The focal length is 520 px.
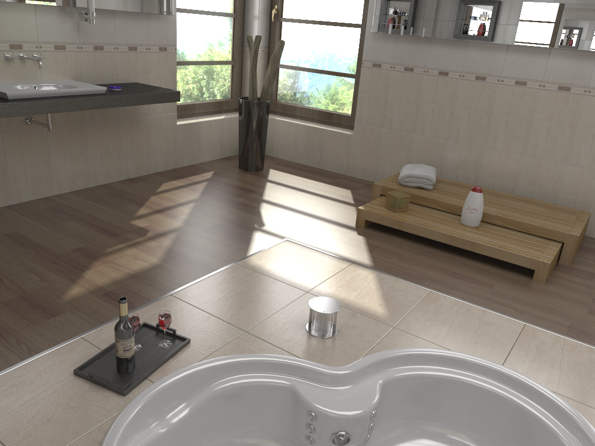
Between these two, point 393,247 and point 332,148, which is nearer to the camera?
point 393,247

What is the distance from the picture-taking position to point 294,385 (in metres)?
2.09

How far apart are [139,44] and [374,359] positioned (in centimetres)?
313

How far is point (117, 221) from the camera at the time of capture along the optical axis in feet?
11.2

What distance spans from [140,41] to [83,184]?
3.96 ft

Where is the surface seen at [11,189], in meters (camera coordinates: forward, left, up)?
(3.51, 1.95, 0.23)

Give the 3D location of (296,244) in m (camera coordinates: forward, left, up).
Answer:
(3.31, 0.01, -0.14)

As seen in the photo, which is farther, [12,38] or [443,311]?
[12,38]

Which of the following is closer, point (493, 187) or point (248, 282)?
point (248, 282)

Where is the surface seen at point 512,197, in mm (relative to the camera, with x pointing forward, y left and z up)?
(3918, -1637, 192)

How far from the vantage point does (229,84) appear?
528cm

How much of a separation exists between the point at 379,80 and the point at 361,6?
2.37 ft

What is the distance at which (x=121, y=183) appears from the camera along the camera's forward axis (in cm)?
417

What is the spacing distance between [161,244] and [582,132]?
3.06 m

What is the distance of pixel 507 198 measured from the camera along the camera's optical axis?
389 centimetres

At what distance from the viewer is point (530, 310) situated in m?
2.73

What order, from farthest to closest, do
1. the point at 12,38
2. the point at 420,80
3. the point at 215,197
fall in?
the point at 420,80 > the point at 215,197 > the point at 12,38

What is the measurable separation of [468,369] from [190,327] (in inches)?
48.9

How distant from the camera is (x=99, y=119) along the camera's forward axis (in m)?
3.92

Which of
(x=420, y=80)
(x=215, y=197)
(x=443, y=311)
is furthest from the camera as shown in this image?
(x=420, y=80)

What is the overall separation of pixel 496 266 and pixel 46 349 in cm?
255

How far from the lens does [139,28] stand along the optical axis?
13.1ft

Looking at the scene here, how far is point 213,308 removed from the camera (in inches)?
98.2
